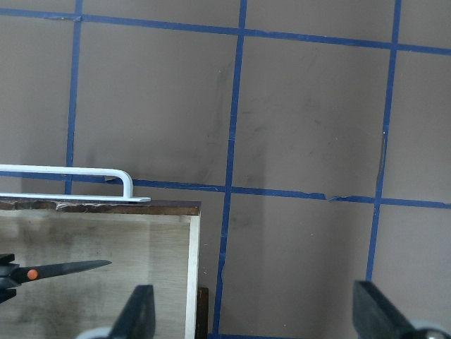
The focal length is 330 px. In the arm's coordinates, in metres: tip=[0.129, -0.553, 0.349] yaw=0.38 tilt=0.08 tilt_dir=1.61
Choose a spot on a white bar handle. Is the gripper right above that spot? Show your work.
White bar handle: pixel (25, 169)
Where the gripper would land: (229, 203)
Offset right in the image: about -0.216 m
Offset up in the image: about 0.059 m
Image right, in the arm's axes = (cos(yaw), sin(yaw)) = (cos(0.38), sin(0.38)) = (0.929, 0.371)
Image up, in the arm's axes = (-sin(yaw), cos(yaw)) = (-0.371, 0.929)
Move = offset right * image right + offset up * image up = -0.216 * (0.929, 0.371) + 0.059 * (-0.371, 0.929) = (-0.223, -0.025) m
New position = tip + move = (0.129, -0.553) + (-0.223, -0.025) = (-0.094, -0.578) m
Length of the move = sqrt((-0.223)^2 + (-0.025)^2) = 0.224 m
Lined up (within 0.02 m)? 0.224 >= 0.02, so no
